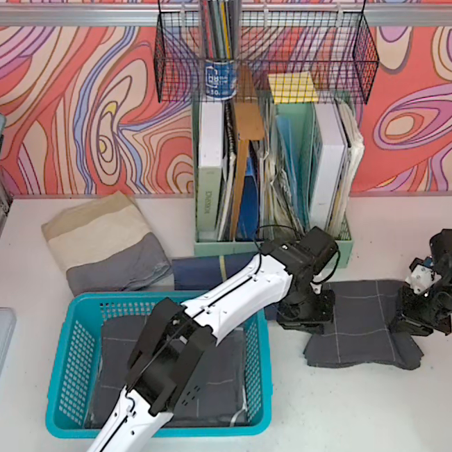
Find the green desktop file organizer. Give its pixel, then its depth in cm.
(271, 166), 95.6 cm
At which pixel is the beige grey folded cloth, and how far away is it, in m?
(107, 243), 1.123 m
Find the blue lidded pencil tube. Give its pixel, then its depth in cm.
(219, 24), 76.6 cm
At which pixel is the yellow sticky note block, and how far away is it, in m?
(300, 88), 0.940 m
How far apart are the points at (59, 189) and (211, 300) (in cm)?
73.4
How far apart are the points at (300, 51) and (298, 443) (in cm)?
72.7
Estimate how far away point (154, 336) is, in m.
0.645
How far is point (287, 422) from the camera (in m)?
0.892
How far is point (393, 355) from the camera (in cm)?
92.7
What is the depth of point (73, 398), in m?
0.860
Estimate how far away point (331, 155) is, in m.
0.957
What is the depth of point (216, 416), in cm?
85.9
